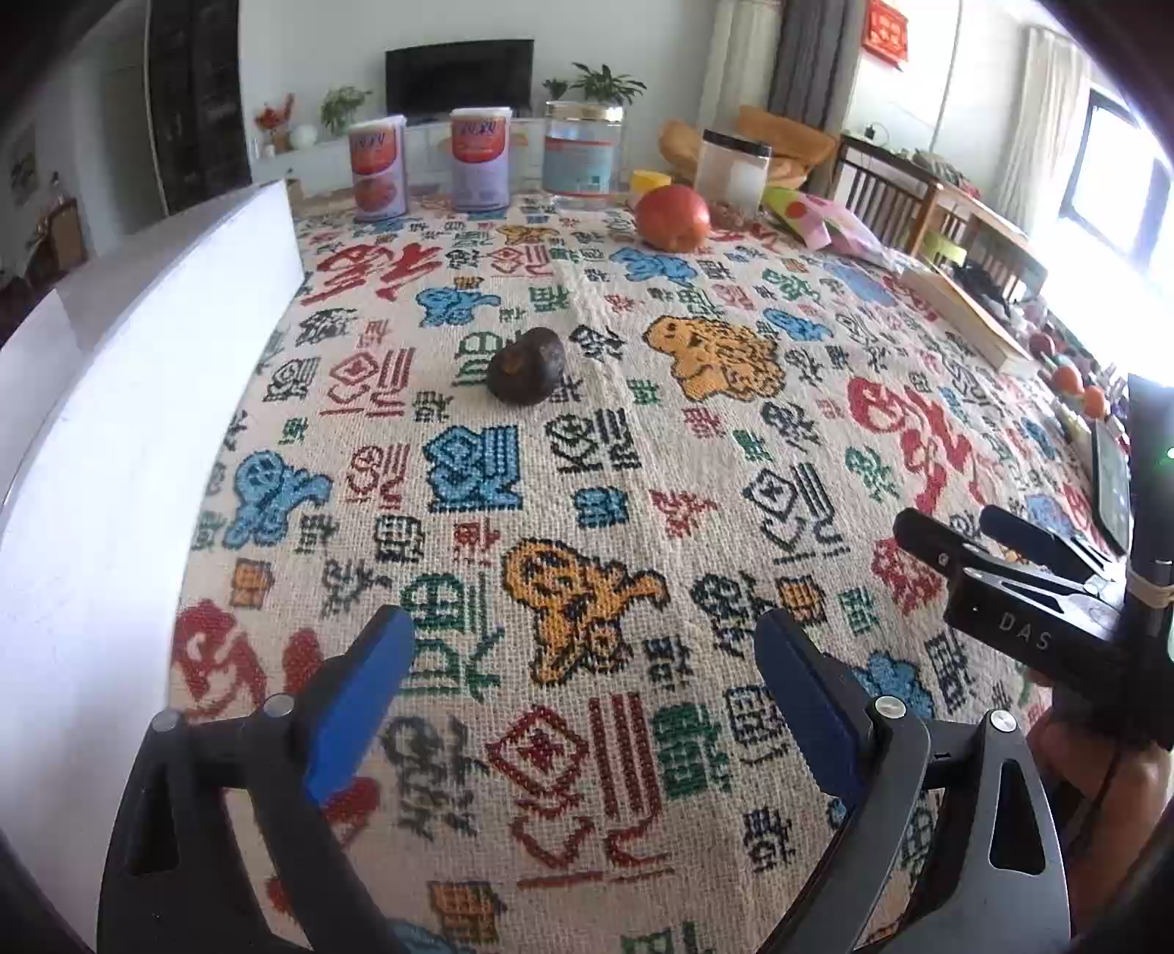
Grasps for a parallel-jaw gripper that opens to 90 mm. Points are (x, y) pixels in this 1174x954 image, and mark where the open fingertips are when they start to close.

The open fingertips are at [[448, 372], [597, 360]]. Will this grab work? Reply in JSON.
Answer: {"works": true}

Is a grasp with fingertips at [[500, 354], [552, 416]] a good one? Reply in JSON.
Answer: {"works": true}

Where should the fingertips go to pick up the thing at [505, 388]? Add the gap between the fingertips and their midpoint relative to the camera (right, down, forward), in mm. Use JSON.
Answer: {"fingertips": [[467, 382], [584, 381]], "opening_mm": 60, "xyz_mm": [-28, -53, 226]}

